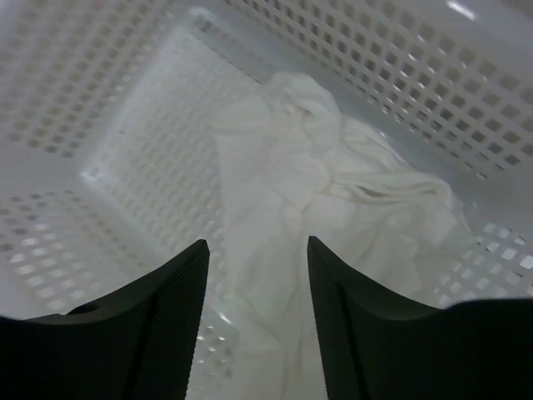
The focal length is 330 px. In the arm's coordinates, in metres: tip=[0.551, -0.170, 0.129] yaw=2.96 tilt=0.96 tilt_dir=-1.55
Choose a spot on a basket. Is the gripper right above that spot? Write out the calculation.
Basket: at (113, 83)
Going straight down, the gripper lands at: (300, 235)
Error right in the picture ≈ -0.138 m
Error up in the picture ≈ 0.122 m
Picture right, in the arm's axes = (cos(yaw), sin(yaw)) = (cos(2.96), sin(2.96)) = (-0.984, 0.181)
Picture up, in the arm's axes = (-sin(yaw), cos(yaw)) = (-0.181, -0.984)
Move = error right × picture right + error up × picture up = -0.138 × (-0.984, 0.181) + 0.122 × (-0.181, -0.984) = (0.114, -0.145) m
Target = tip + move = (0.551, -0.170) + (0.114, -0.145) = (0.665, -0.315) m
Length of the move = √(0.114² + (-0.145)²) = 0.184 m
Lined up (within 0.02 m)? 0.184 ≥ 0.02, so no
